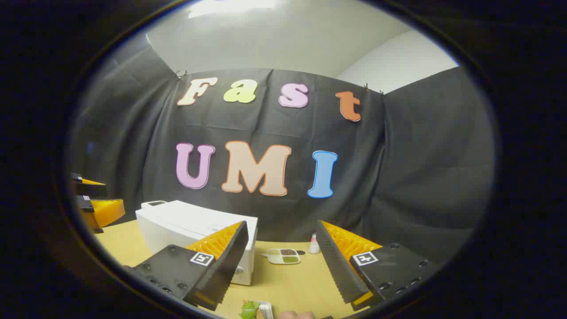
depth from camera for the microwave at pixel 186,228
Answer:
12.8 in
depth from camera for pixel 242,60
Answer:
62.9 in
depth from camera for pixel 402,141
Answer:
26.4 in
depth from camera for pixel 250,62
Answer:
66.1 in
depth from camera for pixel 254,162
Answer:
31.4 in
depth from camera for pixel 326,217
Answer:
31.8 in
